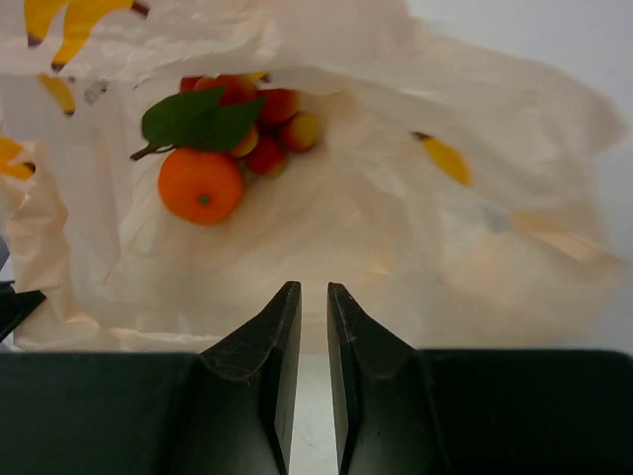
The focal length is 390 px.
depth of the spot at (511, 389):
3 cm
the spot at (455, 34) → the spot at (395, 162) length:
16 cm
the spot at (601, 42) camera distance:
30 cm
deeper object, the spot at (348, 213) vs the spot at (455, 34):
The spot at (455, 34)
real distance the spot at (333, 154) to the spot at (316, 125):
3 cm
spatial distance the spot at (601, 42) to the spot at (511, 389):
38 cm
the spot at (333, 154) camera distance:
32 cm
